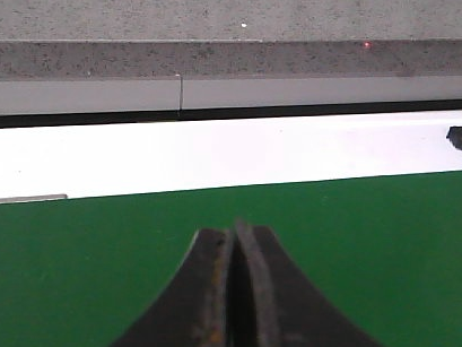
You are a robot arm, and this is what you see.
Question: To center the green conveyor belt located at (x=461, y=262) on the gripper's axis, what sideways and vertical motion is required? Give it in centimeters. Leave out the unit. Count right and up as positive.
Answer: (+15.6, -13.5)

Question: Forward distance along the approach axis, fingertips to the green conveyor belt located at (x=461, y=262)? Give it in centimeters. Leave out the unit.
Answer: 21.9

